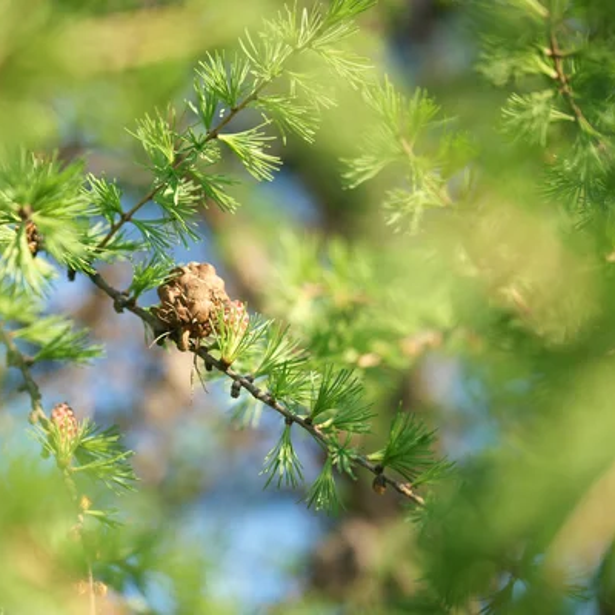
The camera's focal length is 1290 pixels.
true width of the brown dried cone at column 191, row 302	22 millimetres
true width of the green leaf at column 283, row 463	11 millimetres
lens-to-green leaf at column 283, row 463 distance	387 millimetres
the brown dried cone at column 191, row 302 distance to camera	382 millimetres
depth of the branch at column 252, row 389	377 millimetres
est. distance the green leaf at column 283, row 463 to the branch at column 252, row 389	27 millimetres
